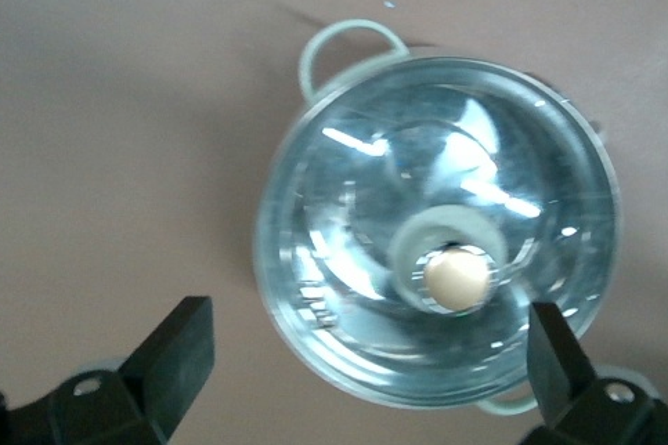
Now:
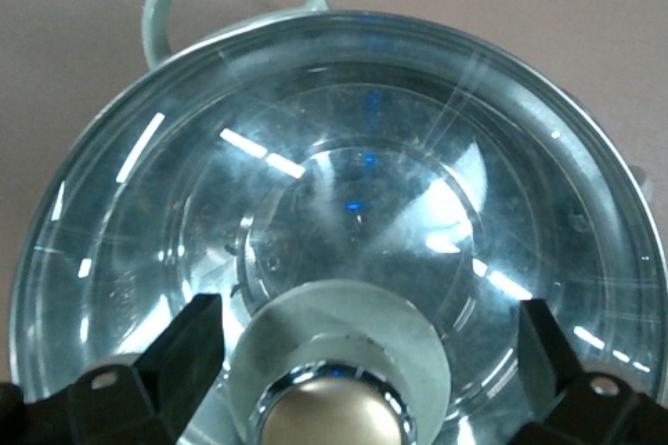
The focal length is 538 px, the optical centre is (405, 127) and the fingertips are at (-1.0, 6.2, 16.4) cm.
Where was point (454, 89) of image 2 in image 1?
[479, 89]
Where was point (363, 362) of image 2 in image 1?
[463, 242]
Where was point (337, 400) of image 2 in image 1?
[456, 260]
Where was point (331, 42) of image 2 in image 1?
[411, 74]
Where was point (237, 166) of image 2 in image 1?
[339, 153]
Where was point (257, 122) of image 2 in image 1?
[356, 121]
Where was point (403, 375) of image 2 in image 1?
[482, 246]
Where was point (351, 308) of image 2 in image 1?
[448, 218]
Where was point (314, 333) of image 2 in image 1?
[432, 234]
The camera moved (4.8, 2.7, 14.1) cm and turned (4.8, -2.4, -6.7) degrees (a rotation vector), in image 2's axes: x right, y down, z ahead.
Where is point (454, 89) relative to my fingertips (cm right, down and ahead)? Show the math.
Same point in image 1: (479, 89)
Lens distortion: small
With the camera's turn undone = (479, 89) rotated by (-4.8, 2.4, 6.7) degrees = (503, 144)
Disparity in y = 144 − 89 = 55 px
Pixels from centre = 144 − 127 = 17 px
Depth = (focal length × move down − pixels from centre × move ahead) / disparity = (538 × 2.7 − 17 × 14.1) / 55 = (1452.6 − 239.7) / 55 = 1212.9 / 55 = 22.1 cm
Right of the camera = (x − centre x) × depth / focal length = (454 − 405) × 22.1 / 538 = 2.0 cm
Down from the camera = (y − centre y) × depth / focal length = (89 − 127) × 22.1 / 538 = -1.6 cm
From the fingertips = (right, down, depth) − fingertips = (2.0, -1.6, 22.1) − (-1.0, 6.2, 16.4) = (3.0, -7.8, 5.7) cm
Would the fingertips close on that exact spot? no
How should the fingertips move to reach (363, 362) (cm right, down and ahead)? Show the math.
Same point in image 1: (463, 242)
Lens distortion: small
With the camera's turn undone = (463, 242) rotated by (-4.8, 2.4, 6.7) degrees = (471, 298)
Disparity in x = 471 − 363 = 108 px
Pixels from centre = 471 − 405 = 66 px
Depth = (focal length × move right − pixels from centre × move ahead) / disparity = (538 × 4.8 − 66 × 14.1) / 108 = (2582.4 − 930.6) / 108 = 1651.8 / 108 = 15.3 cm
Right of the camera = (x − centre x) × depth / focal length = (363 − 405) × 15.3 / 538 = -1.2 cm
Down from the camera = (y − centre y) × depth / focal length = (362 − 127) × 15.3 / 538 = 6.7 cm
From the fingertips = (right, down, depth) − fingertips = (-1.2, 6.7, 15.3) − (-1.0, 6.2, 16.4) = (-0.2, 0.5, -1.1) cm
Would the fingertips close on that exact spot? yes
